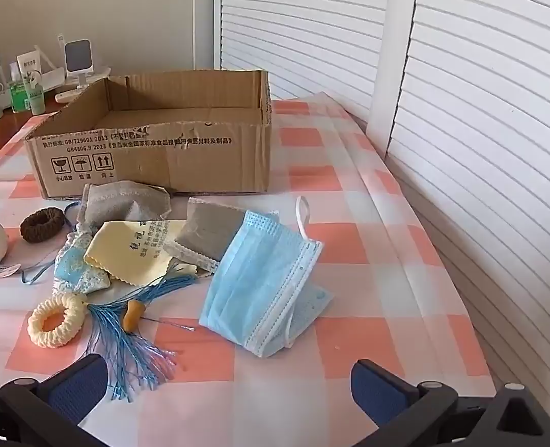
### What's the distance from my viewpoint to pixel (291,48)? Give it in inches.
Approximately 30.0 inches.

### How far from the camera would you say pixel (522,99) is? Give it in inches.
Approximately 12.9 inches.

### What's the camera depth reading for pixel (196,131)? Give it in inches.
Approximately 13.4 inches.

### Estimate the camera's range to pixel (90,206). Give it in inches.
Approximately 13.0 inches.

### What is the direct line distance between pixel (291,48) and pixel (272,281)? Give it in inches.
Approximately 26.1 inches.

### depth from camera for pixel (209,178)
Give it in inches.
Approximately 14.7 inches.

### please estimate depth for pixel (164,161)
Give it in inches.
Approximately 14.0 inches.

